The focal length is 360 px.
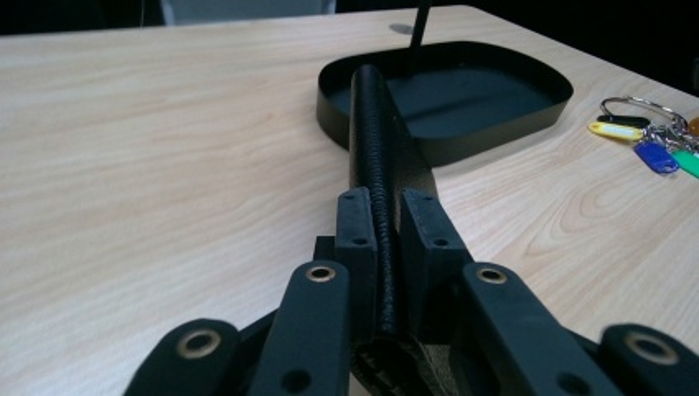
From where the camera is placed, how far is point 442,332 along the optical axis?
8.1 centimetres

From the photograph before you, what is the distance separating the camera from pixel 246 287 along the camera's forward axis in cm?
19.1

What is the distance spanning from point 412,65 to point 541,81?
162mm

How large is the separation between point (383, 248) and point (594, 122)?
1.274 feet

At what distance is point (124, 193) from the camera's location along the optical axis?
8.98 inches

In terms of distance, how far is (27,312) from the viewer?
16.6 centimetres

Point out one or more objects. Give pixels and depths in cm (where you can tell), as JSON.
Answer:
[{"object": "black oval tray", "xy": [445, 99], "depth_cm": 38.5}, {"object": "wallet", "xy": [379, 141]}]

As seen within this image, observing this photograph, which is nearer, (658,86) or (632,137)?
(632,137)

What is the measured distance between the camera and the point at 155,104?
0.308 metres

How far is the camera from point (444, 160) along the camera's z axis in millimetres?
293

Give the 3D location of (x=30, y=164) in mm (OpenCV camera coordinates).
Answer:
(-213, -23, 236)

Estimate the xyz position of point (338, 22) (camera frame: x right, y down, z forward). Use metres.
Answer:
(-0.017, -0.264, 0.534)

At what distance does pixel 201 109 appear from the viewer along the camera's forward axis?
1.018 ft

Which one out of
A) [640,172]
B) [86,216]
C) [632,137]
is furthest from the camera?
[632,137]

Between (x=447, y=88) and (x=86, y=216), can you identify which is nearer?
(x=86, y=216)

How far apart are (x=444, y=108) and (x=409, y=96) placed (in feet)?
0.126

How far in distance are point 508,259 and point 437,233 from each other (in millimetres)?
171

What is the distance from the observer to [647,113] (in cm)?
43.1
